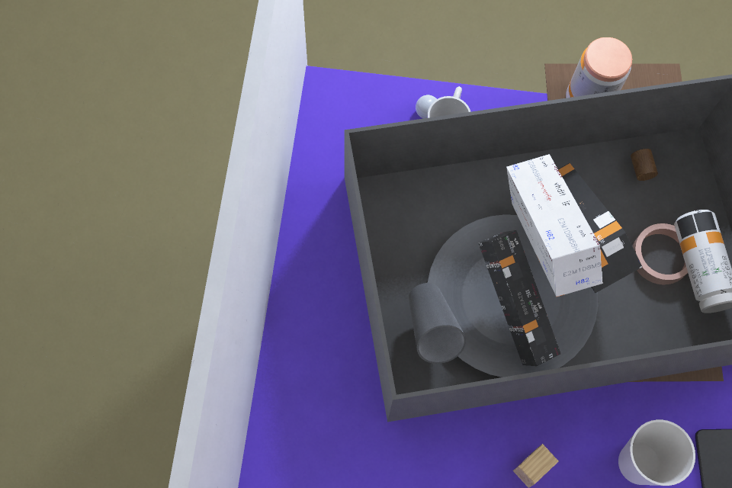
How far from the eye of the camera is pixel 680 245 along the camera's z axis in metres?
1.50

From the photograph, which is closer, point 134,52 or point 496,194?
point 496,194

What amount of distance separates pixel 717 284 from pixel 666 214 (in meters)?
0.17

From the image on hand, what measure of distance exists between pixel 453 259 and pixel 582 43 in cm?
132.6

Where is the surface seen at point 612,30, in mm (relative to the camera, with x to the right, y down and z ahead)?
(668, -577, 2652)

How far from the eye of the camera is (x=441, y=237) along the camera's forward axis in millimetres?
1547

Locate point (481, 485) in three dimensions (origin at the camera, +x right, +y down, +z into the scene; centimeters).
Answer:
(16.7, 35.0, 142.0)

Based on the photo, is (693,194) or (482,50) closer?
(693,194)

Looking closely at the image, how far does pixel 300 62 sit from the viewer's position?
156.5 cm

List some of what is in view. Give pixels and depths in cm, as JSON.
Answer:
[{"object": "cup", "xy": [431, 317], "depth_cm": 138.3}]

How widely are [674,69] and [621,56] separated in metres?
0.20

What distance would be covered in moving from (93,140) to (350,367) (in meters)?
1.31

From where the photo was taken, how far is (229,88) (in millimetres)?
2569

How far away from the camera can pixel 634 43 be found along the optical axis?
8.659 feet

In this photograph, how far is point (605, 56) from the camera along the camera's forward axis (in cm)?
151.0

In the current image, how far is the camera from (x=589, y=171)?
1591 millimetres

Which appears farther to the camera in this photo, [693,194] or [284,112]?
[693,194]

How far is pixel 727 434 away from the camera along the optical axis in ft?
4.74
